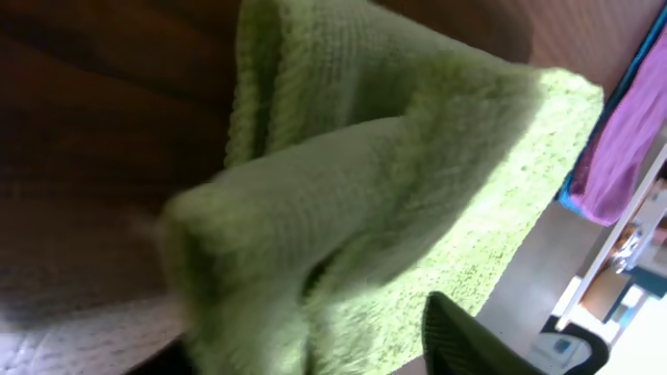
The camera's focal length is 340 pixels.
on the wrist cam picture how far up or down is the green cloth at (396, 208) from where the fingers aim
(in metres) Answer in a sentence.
From the hand camera's perspective, the green cloth at (396, 208) is offset from the gripper centerline by 0.031 metres up.
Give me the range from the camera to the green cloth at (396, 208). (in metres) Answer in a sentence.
The camera sees the green cloth at (396, 208) at a depth of 0.083 metres.
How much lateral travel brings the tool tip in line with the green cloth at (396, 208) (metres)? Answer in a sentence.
Taken left-right from the claw, the green cloth at (396, 208) is located 0.016 metres to the right.
